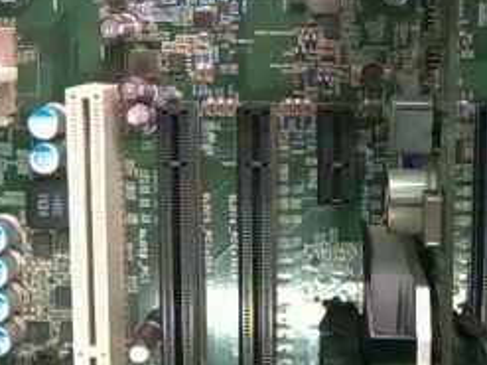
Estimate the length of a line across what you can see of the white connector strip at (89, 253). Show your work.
Real span ≈ 1.3 cm
Endpoints: (69, 254), (122, 253)
Apparent span = √((122 - 69)² + (254 - 253)²) = 53 px
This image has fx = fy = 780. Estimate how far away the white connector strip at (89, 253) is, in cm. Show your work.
Distance = focal length · real span / apparent span = 780 · 1.3 / 53 = 19.1 cm
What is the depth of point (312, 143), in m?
0.203
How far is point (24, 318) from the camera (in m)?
0.204
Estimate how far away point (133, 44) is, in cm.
20.0
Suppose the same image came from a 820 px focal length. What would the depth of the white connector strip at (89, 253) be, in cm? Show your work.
Distance = focal length · real span / apparent span = 820 · 1.3 / 53 = 20.1 cm
